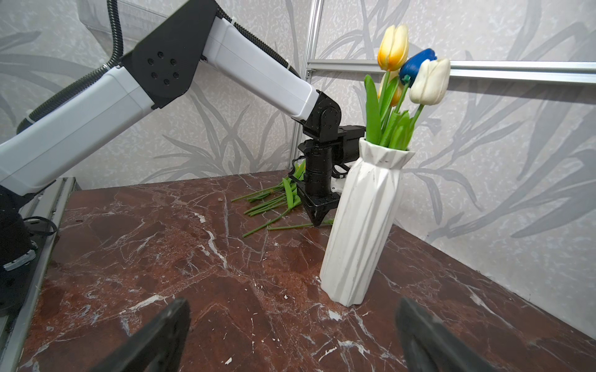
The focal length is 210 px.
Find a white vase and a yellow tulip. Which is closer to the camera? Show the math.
White vase: at (371, 195), depth ≈ 27.9 cm
Yellow tulip: at (392, 57), depth ≈ 24.5 cm
Depths: 24.5 < 27.9
Answer: yellow tulip
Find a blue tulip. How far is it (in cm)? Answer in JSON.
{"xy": [410, 67], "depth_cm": 25.2}
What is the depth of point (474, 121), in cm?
48.3
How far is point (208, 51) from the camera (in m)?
0.268
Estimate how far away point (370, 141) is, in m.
0.274
